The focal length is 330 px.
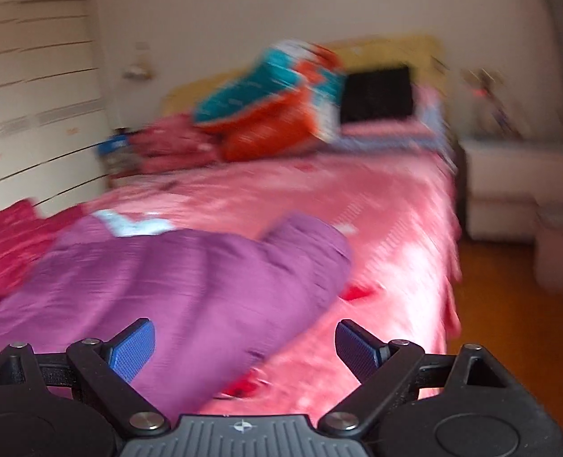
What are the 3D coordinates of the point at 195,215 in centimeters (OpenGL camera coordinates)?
(-20.9, 3.3, -79.7)

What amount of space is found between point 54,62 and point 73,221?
2460 millimetres

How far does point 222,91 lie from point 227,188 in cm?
67.3

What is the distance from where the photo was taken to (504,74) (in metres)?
1.269

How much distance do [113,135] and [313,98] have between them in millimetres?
2095

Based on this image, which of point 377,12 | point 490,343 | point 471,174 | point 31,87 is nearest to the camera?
point 490,343

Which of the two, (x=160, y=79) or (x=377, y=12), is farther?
(x=160, y=79)

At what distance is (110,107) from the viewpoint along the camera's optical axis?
2.582m

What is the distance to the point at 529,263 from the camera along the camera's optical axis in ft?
3.599

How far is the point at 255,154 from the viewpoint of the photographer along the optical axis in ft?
5.000

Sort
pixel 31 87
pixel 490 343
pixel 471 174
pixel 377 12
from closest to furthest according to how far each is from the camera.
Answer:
1. pixel 490 343
2. pixel 471 174
3. pixel 377 12
4. pixel 31 87

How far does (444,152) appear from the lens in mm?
1256

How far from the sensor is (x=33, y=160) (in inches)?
79.12

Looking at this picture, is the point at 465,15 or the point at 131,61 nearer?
the point at 465,15

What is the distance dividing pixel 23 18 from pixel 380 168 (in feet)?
9.729

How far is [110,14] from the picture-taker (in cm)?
217.2

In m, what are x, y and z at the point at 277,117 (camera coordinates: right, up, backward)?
(-0.011, 0.469, -1.368)

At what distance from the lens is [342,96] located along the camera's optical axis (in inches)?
53.93

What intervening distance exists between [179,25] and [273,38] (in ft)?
2.533

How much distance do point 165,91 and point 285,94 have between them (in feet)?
4.610

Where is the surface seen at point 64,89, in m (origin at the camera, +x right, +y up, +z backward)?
(-1.768, 1.208, -2.193)

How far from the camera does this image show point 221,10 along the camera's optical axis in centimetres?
182.1
